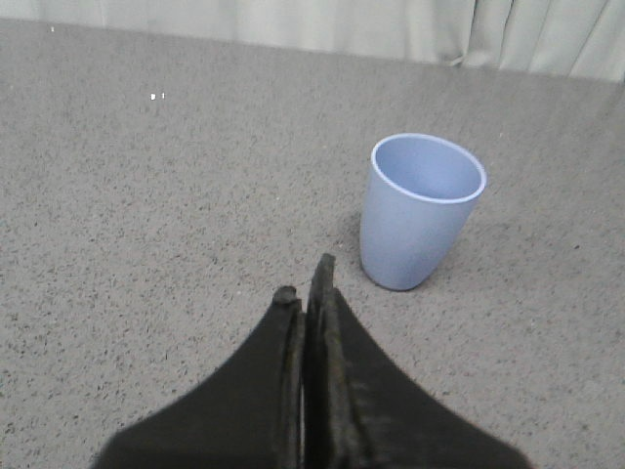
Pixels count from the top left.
The front-to-back separation from the surface at x=346, y=362 back to the surface at x=30, y=363 is 0.21 metres.
When the surface at x=393, y=178 and the surface at x=403, y=219 are compared by camera distance, the farther is the surface at x=393, y=178.
From the camera's viewpoint, the farther of the surface at x=309, y=36 and the surface at x=219, y=445 is the surface at x=309, y=36.
From the lens, the surface at x=262, y=76 is about 0.63 metres away.
